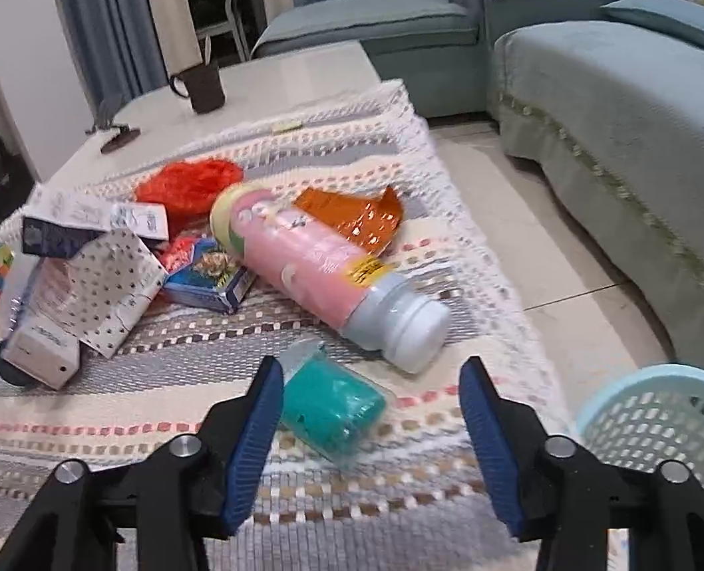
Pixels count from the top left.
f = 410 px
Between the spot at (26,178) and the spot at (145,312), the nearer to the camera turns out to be the spot at (145,312).
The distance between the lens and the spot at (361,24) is 1.071 m.
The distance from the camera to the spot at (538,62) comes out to 0.792 m.
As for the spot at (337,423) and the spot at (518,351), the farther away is the spot at (518,351).
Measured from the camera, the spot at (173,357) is 0.257 m away.
